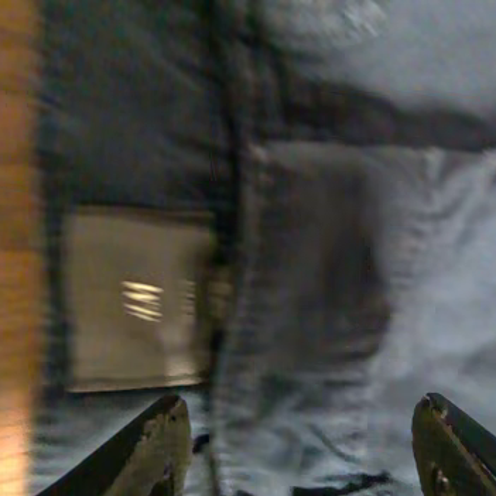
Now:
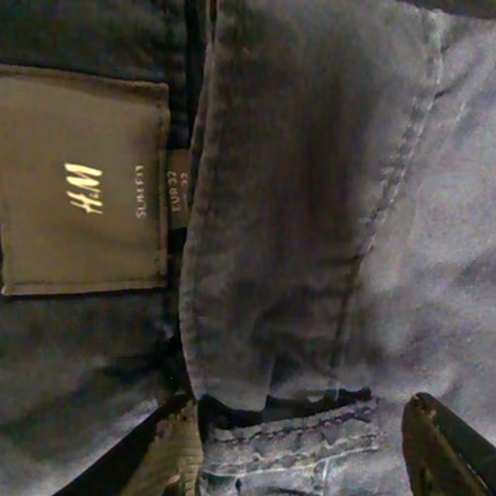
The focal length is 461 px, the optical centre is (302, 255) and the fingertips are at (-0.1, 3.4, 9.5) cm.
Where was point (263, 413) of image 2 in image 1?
out of view
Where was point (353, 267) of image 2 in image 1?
[370, 361]
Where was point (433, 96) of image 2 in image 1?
[433, 220]
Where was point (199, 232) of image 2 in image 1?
[237, 336]
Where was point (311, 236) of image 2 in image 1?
[331, 336]
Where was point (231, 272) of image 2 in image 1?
[262, 367]
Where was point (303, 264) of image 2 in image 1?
[325, 359]
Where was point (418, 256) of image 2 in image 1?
[428, 349]
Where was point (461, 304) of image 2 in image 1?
[469, 391]
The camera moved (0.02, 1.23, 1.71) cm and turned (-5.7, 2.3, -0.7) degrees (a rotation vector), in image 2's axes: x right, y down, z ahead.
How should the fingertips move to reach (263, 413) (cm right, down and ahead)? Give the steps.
Same point in image 1: out of view, so can't triangulate
Estimated depth ≈ 9.3 cm
Right of the camera = (x - centre x) × depth / focal length = (263 - 302) × 9.3 / 461 = -0.8 cm
Down from the camera = (y - centre y) × depth / focal length = (413 - 255) × 9.3 / 461 = 3.2 cm
From the fingertips = (right, down, depth) - fingertips = (-0.8, 3.2, 9.3) - (-0.1, 3.4, 9.5) = (-0.7, -0.2, -0.2) cm
Would the fingertips close on that exact spot? yes
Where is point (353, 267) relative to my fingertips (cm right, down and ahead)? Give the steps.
Same point in image 1: (370, 361)
Lens distortion: small
With the camera's turn undone = (370, 361) rotated by (5.7, -2.3, 0.7) degrees = (349, 314)
Shift in y = 314 - 267 = 47 px
Pixels from centre = 314 - 255 = 59 px
Depth = (focal length × move down - pixels from centre × move ahead) / shift = (461 × 1.23 - 59 × 1.71) / 47 = (567.03 - 100.89) / 47 = 466.14 / 47 = 9.9 cm
Right of the camera = (x - centre x) × depth / focal length = (353 - 302) × 9.9 / 461 = 1.1 cm
Down from the camera = (y - centre y) × depth / focal length = (267 - 255) × 9.9 / 461 = 0.3 cm
From the fingertips = (right, down, depth) - fingertips = (1.1, 0.3, 9.9) - (-0.1, 3.4, 9.5) = (1.2, -3.1, 0.4) cm
Would the fingertips close on that exact spot? no
